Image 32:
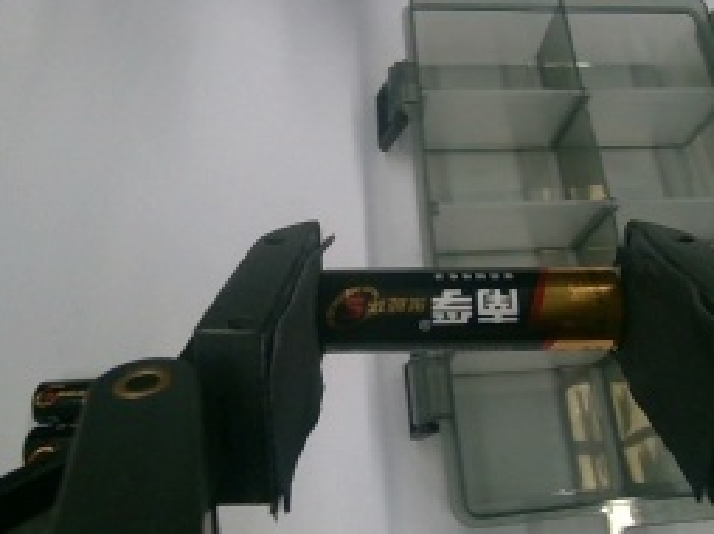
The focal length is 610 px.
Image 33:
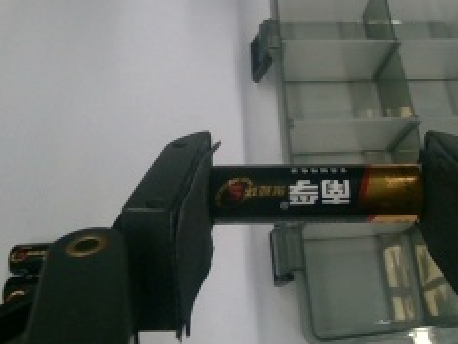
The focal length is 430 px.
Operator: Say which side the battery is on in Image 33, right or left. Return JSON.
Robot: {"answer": "right"}
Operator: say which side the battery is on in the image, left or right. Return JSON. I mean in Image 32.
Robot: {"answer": "right"}
